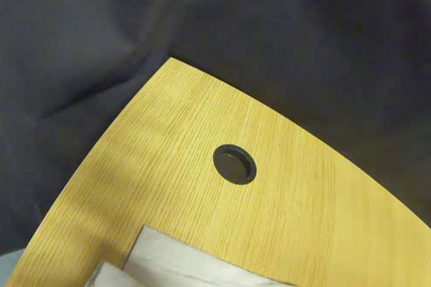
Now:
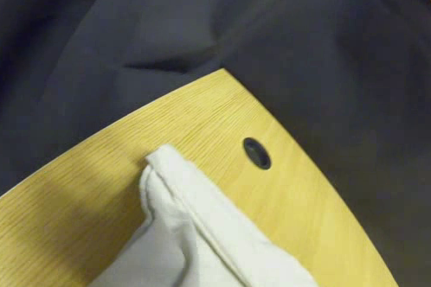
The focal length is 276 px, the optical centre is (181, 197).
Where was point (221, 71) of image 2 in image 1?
[170, 61]
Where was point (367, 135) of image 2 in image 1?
[368, 97]
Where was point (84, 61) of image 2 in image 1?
[4, 123]
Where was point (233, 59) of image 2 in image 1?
[178, 41]
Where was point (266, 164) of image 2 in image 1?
[249, 174]
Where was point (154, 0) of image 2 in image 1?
[33, 29]
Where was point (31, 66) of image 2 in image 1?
out of view
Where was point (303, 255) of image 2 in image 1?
[315, 272]
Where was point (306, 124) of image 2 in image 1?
[291, 97]
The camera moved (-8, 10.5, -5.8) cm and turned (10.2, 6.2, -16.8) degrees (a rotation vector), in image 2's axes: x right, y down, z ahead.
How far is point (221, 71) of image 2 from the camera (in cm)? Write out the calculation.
Match in image 1: (170, 61)
Lens distortion: too large to triangulate
Depth ≈ 49.3 cm
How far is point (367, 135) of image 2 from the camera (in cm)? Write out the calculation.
Match in image 1: (368, 97)
Lens distortion: too large to triangulate
Depth ≈ 41.7 cm
